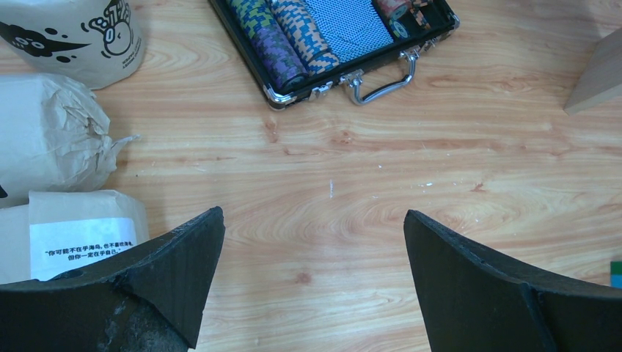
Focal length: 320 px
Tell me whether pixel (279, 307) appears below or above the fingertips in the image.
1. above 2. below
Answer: 2. below
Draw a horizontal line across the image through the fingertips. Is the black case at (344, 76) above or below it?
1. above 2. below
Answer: 1. above
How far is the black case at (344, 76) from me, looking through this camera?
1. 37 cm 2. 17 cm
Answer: 1. 37 cm
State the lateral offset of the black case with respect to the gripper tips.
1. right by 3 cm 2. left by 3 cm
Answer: 1. right by 3 cm
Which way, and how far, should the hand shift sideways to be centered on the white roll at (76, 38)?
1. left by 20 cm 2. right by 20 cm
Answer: 1. left by 20 cm
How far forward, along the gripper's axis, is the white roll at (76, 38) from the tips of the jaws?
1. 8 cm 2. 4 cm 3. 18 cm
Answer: 3. 18 cm
